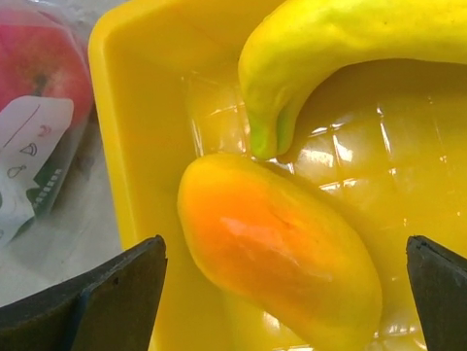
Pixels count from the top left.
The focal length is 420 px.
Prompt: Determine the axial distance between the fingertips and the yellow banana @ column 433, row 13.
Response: 2.2 inches

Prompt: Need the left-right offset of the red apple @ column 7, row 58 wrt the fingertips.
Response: 5.5 inches to the left

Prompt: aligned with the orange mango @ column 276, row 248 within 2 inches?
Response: Yes

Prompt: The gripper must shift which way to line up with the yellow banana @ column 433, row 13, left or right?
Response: Right

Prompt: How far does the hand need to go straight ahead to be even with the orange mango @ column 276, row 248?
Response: 0.7 inches

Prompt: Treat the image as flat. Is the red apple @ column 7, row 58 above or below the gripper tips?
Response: Above

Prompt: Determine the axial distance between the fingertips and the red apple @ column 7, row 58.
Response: 4.1 inches

